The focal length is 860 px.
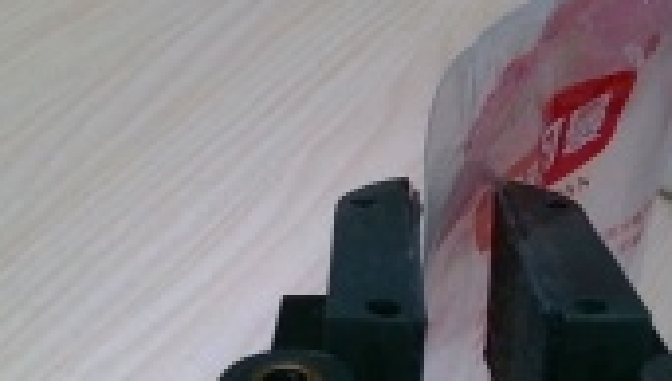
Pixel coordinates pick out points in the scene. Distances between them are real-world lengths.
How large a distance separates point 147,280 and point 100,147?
0.075 meters

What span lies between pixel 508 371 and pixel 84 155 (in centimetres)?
29.4

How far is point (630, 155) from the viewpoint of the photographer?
5.21 inches

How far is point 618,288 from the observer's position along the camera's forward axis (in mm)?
84

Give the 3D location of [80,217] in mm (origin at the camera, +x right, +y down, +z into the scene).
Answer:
(-98, 11, 337)

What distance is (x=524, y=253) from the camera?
92mm

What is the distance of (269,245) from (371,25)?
0.481ft

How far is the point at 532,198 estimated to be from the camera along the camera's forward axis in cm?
10.9

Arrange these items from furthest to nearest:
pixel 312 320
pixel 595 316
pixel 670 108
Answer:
pixel 670 108 > pixel 312 320 > pixel 595 316

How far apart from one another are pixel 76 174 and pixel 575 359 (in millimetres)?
303

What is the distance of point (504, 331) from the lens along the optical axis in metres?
0.097

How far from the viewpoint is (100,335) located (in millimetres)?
300

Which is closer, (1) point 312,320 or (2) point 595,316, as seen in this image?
(2) point 595,316

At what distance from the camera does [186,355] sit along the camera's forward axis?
295mm

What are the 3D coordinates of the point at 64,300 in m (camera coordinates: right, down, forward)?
(-0.096, 0.040, 0.311)

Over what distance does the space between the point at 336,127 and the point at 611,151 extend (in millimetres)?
250

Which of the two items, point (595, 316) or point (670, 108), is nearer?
point (595, 316)

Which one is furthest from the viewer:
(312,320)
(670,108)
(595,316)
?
(670,108)

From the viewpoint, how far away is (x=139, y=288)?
1.033ft

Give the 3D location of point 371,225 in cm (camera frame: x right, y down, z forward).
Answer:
(0.4, 0.4, 10.2)

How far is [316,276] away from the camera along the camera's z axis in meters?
0.319

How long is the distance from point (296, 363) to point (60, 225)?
0.277 m
